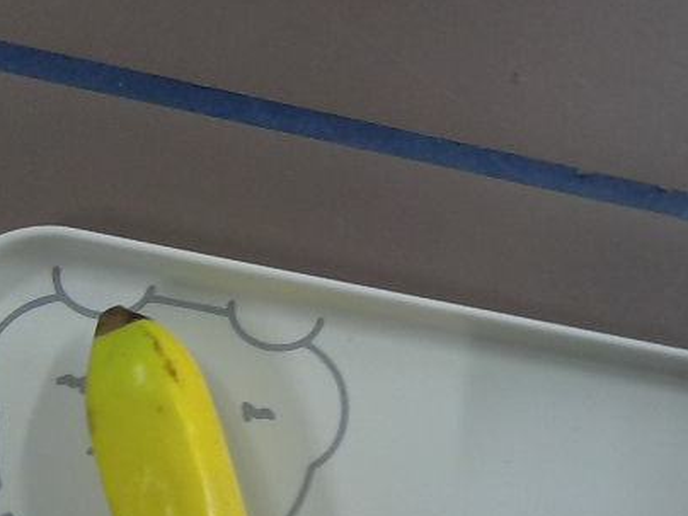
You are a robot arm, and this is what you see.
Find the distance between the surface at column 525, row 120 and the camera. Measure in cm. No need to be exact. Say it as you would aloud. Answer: Twenty-eight centimetres.
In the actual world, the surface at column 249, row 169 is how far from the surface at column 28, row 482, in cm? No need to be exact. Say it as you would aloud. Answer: Twelve centimetres.
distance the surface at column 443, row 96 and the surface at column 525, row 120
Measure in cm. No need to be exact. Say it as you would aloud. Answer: Three centimetres.
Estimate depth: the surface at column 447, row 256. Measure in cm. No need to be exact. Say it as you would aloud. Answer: Twenty-seven centimetres.
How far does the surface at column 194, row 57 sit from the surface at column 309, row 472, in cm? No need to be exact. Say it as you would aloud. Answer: Fourteen centimetres.
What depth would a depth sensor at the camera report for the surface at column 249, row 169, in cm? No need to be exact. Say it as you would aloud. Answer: Twenty-six centimetres.
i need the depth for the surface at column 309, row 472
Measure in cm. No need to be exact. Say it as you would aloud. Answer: Twenty-five centimetres.
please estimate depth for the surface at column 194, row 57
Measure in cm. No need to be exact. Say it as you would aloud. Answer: Twenty-six centimetres.
